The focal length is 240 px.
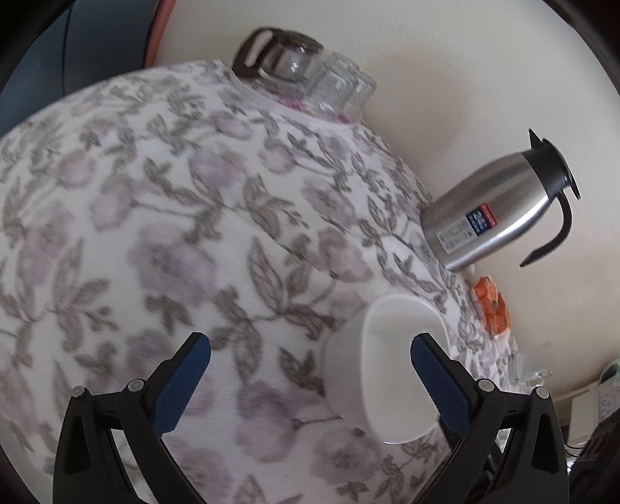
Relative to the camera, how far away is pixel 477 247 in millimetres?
290

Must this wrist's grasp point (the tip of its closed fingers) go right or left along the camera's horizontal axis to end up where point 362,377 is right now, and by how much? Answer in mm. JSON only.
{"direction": "right", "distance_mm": 29}

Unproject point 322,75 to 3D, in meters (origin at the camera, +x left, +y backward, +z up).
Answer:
(-0.019, -0.267, 0.281)

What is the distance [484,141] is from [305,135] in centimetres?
35.5

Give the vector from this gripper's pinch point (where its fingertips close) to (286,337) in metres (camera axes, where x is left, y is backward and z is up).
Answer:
(0.017, -0.047, -0.019)

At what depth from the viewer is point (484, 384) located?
0.200 ft

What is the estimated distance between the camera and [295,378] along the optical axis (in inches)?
6.56

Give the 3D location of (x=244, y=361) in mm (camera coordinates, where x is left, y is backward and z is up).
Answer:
(46, -155, -66)

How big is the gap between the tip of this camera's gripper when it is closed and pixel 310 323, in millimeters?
62

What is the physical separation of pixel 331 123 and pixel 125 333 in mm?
375

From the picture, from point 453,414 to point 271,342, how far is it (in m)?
0.134

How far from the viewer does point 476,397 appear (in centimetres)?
5.7

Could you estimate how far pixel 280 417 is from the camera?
0.486 feet

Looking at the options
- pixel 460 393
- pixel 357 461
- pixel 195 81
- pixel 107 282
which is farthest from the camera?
pixel 195 81

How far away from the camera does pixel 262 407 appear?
0.479ft

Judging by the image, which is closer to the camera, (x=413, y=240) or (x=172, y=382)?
(x=172, y=382)

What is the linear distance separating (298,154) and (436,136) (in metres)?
0.316

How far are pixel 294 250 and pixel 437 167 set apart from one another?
398 mm

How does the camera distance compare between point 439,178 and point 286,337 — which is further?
point 439,178

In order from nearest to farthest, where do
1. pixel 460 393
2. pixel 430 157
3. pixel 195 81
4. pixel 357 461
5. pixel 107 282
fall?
pixel 460 393 → pixel 107 282 → pixel 357 461 → pixel 195 81 → pixel 430 157

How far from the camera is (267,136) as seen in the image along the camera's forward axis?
0.263 meters

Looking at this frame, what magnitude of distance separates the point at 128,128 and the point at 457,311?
49.3 centimetres

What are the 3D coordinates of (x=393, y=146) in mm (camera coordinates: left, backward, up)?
(-181, -445, 259)

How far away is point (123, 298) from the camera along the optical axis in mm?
128

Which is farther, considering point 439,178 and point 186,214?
point 439,178

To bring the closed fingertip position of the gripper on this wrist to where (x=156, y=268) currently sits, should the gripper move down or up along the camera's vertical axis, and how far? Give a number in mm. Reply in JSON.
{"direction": "up", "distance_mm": 34}

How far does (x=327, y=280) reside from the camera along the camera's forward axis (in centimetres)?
21.4
